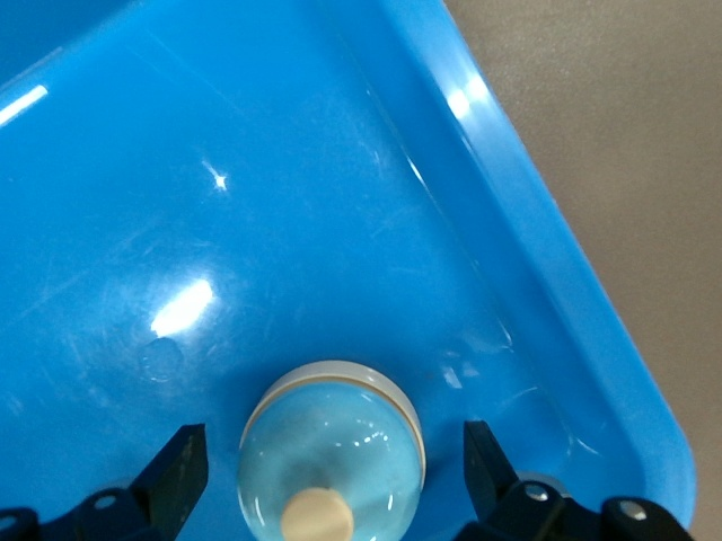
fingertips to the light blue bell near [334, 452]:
1.6 in
